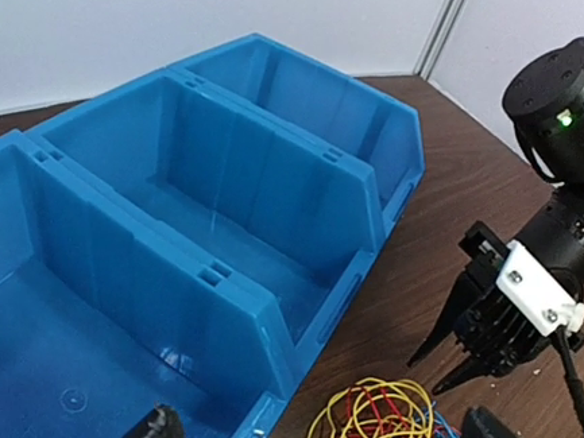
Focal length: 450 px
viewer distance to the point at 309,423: 29.8 cm
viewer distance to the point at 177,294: 24.0 cm
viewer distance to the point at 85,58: 49.7 cm
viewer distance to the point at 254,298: 22.5 cm
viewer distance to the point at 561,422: 33.8 cm
